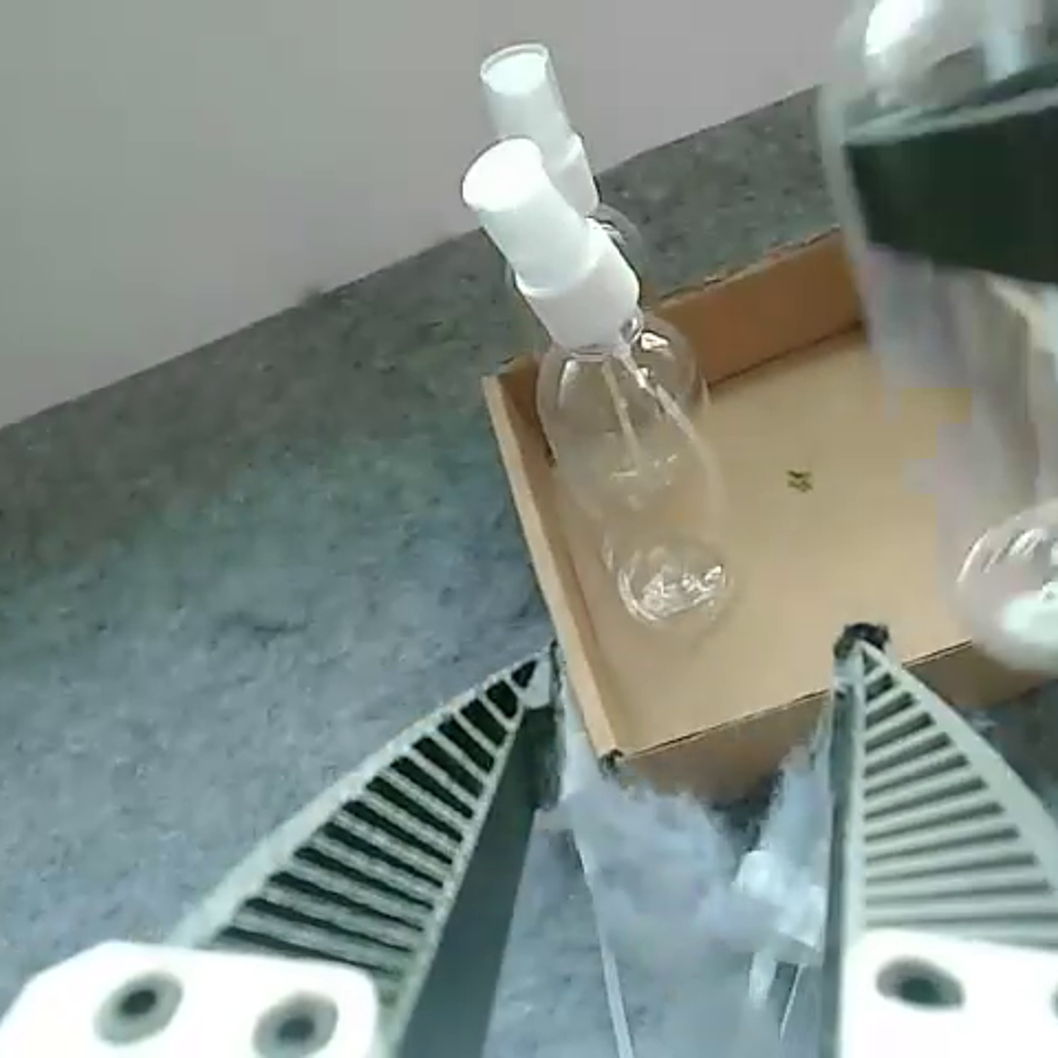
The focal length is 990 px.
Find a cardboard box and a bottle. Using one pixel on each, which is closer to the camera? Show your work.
Cardboard box: at (796, 545), depth ≈ 29.9 cm
Bottle: at (620, 391), depth ≈ 22.7 cm
Depths: 22.7 < 29.9
Answer: bottle
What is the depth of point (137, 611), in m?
0.36
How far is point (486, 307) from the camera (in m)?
0.42
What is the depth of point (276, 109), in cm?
40.7
